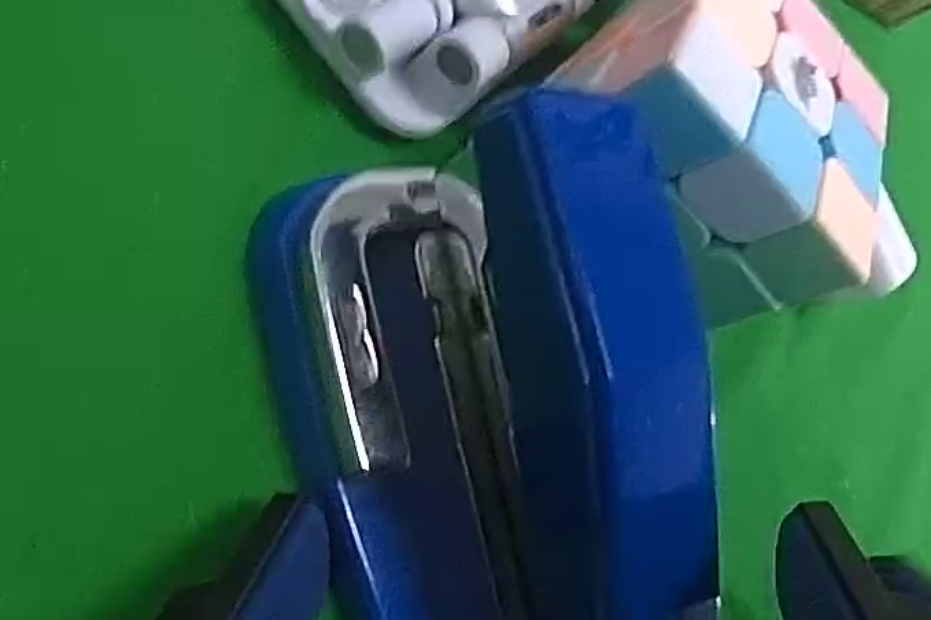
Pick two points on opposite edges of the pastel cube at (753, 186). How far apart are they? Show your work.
Physical span ≈ 2.5 cm
Endpoints: (710, 230), (810, 130)
Span in pixels = √((810 - 710)² + (230 - 130)²) = 141 px
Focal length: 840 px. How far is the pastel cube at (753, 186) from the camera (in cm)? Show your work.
Distance = focal length · physical span / span in pixels = 840 · 2.5 / 141 = 14.9 cm
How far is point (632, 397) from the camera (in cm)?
11.2
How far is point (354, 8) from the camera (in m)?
0.124
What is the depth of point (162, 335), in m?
0.108
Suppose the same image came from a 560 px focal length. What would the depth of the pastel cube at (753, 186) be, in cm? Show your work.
Distance = focal length · physical span / span in pixels = 560 · 2.5 / 141 = 9.9 cm
